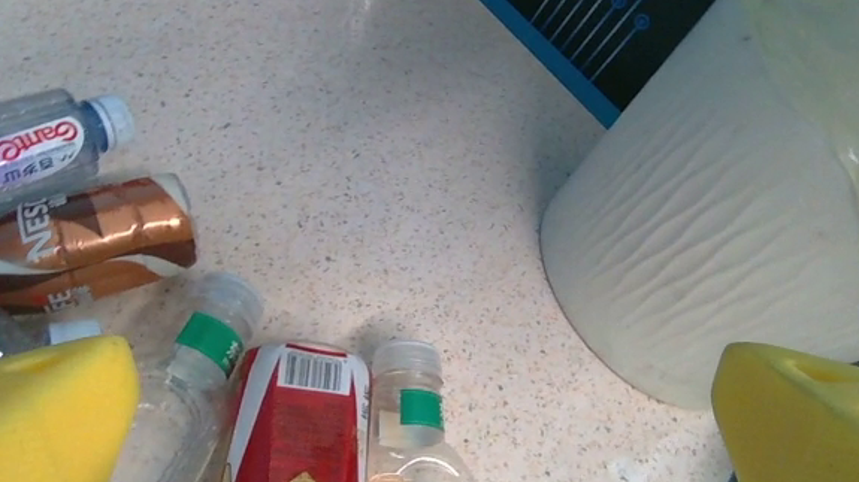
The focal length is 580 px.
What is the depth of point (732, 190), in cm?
32.3
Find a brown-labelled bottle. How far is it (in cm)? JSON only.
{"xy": [81, 241], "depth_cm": 27.8}
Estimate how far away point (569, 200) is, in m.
0.46
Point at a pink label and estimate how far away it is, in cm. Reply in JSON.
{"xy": [27, 152], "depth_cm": 30.2}
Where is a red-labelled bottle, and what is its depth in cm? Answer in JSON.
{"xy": [293, 434], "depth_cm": 25.4}
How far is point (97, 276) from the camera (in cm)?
28.6
